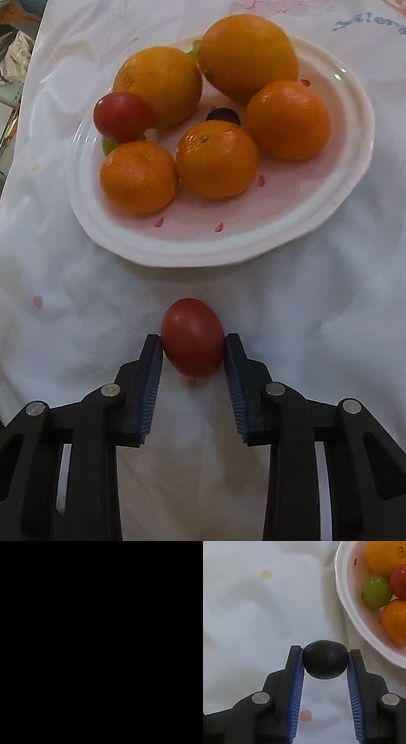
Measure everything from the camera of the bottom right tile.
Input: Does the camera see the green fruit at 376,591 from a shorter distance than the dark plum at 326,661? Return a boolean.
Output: False
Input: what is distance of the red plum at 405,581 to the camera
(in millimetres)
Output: About 178 millimetres.
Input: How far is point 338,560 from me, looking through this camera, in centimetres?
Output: About 20.7 centimetres.
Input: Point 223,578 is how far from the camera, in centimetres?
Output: About 19.6 centimetres.
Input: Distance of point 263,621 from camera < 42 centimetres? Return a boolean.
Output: True
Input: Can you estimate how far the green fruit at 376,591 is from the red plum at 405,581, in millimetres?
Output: About 31 millimetres.
